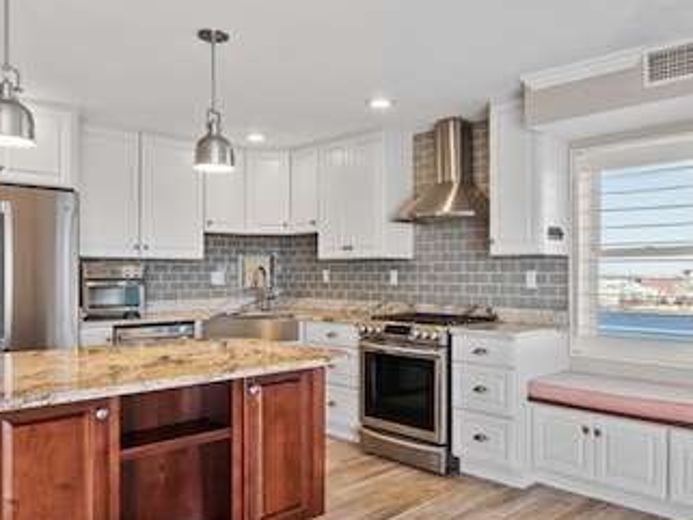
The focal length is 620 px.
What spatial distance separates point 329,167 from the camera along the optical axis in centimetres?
536

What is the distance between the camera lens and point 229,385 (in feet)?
8.59

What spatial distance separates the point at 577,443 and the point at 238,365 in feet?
6.53

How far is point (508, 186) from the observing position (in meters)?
3.95

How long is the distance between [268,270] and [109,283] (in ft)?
5.17

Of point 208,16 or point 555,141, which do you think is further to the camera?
point 555,141

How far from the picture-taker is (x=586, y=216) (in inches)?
153

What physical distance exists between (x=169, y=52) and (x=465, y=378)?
8.15 ft

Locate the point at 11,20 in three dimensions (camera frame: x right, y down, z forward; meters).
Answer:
(-1.48, -1.07, 3.01)

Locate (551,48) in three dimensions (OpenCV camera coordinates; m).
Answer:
(1.06, -1.08, 3.09)

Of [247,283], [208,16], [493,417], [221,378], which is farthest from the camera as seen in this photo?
[247,283]

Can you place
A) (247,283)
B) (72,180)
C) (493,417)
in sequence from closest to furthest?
(493,417), (72,180), (247,283)

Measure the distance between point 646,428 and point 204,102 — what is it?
3406mm

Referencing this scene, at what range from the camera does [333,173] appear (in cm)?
531

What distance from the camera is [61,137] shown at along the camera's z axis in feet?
14.6

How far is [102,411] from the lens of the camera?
7.26 ft

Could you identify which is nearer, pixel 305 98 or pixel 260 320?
pixel 305 98

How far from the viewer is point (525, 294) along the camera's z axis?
4.20 m

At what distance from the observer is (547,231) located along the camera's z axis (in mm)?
3815

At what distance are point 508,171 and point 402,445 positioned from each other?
76.3 inches

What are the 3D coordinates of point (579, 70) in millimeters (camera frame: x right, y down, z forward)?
(1299, -1047, 3306)

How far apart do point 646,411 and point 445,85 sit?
7.24ft

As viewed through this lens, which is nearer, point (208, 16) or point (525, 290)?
point (208, 16)
